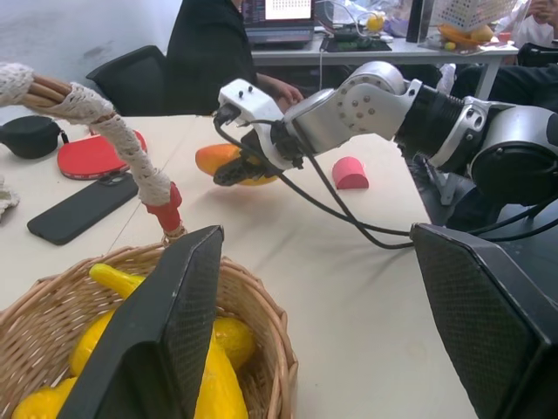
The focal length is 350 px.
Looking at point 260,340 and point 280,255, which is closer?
point 260,340

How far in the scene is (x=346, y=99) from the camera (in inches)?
12.78

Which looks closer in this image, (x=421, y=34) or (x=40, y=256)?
(x=40, y=256)

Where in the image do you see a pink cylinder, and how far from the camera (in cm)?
[351, 172], 48.8 cm

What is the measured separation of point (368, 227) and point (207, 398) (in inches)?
10.59

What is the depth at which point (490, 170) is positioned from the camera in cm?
28.7

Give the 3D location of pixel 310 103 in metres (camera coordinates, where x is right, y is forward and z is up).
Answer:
(0.033, 0.354, 0.110)

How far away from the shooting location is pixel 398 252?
1.296 feet

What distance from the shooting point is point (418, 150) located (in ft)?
1.080

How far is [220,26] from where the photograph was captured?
2.995 ft

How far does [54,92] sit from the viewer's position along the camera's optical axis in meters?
0.157

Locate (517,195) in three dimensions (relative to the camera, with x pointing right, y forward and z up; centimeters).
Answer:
(20.2, 28.9, 1.3)

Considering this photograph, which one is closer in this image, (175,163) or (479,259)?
(479,259)

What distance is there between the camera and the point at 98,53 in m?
0.901

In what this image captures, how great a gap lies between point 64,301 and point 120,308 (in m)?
0.245

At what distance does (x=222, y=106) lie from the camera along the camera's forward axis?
387mm

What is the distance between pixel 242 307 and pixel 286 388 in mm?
90

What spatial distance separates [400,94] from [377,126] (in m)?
0.035
